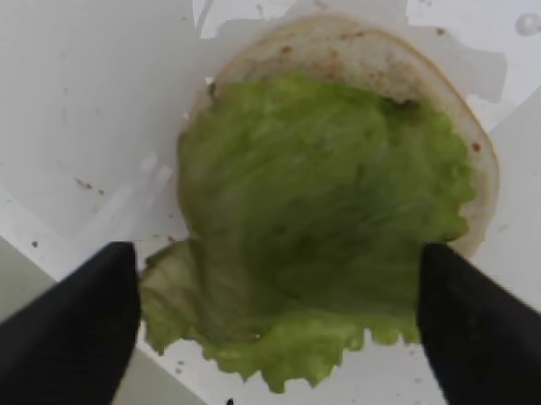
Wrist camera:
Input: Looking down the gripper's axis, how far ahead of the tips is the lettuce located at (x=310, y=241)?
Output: approximately 0.7 cm
